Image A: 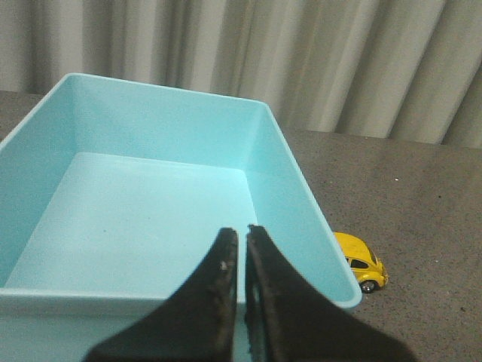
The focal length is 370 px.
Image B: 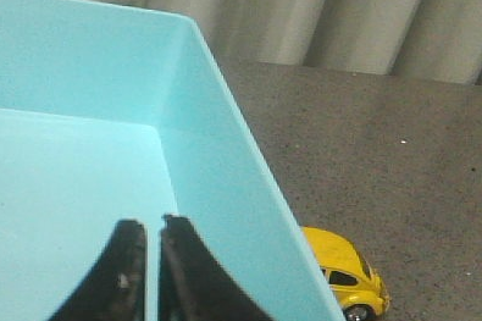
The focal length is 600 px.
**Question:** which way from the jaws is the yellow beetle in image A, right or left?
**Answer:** Right

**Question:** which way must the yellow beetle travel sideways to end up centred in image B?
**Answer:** Left

